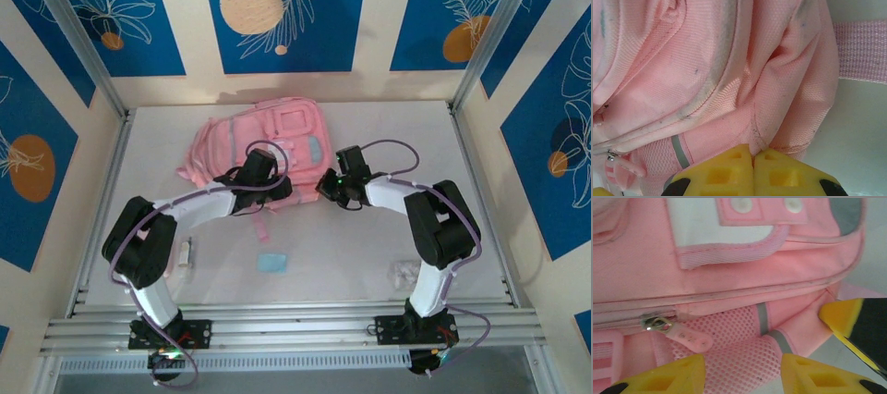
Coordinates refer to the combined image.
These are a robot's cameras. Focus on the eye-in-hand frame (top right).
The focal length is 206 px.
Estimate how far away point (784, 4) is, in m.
0.068
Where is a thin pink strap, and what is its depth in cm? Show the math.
Location: (878, 52)
Edge pixels: (876, 20), (876, 82)
Size in pixels = 82 − 20 = 62 px
Actual size ≈ 2.6 cm
Distance = focal length × actual size ÷ size in pixels = 206 × 2.6 ÷ 62 = 8.6 cm
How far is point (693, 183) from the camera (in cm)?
6.2
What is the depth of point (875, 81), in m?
0.087
